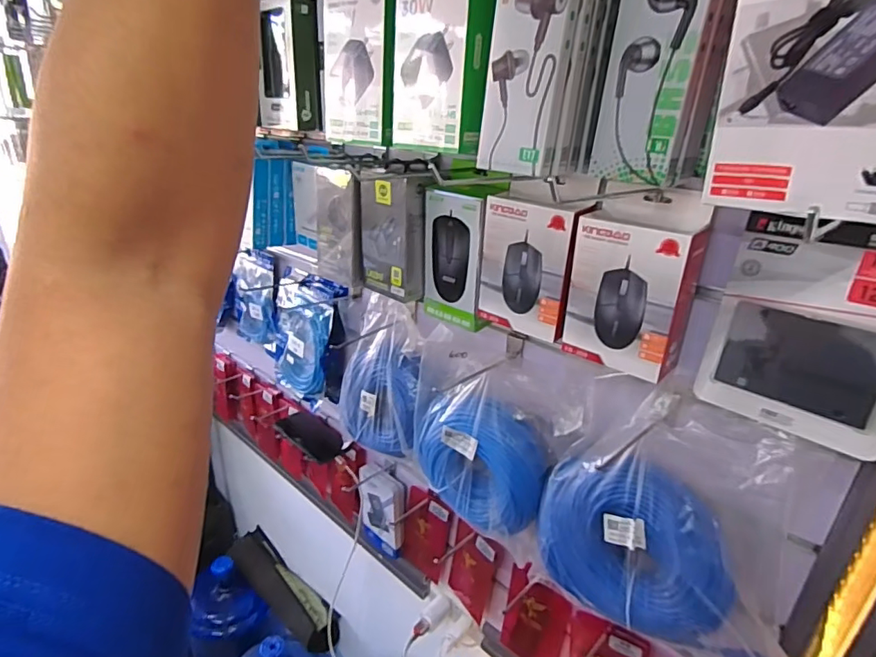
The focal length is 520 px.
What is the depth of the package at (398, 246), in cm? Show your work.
Endpoints: (396, 174), (390, 297)
True span ≈ 15.4 cm
Span in pixels = √((396 - 390)² + (297 - 174)²) = 123 px
Depth = focal length × true span / span in pixels = 520 × 15.4 / 123 = 65.1 cm
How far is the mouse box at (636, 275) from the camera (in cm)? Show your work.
Endpoints: (685, 189), (641, 379)
True span ≈ 18.4 cm
Span in pixels = √((685 - 641)² + (379 - 189)²) = 195 px
Depth = focal length × true span / span in pixels = 520 × 18.4 / 195 = 49.1 cm
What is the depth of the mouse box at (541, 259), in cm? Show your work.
Endpoints: (577, 175), (529, 336)
True span ≈ 18.1 cm
Span in pixels = √((577 - 529)² + (336 - 175)²) = 168 px
Depth = focal length × true span / span in pixels = 520 × 18.1 / 168 = 56.0 cm
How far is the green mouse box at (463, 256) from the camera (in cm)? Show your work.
Endpoints: (472, 184), (449, 323)
True span ≈ 16.7 cm
Span in pixels = √((472 - 449)² + (323 - 184)²) = 141 px
Depth = focal length × true span / span in pixels = 520 × 16.7 / 141 = 61.6 cm
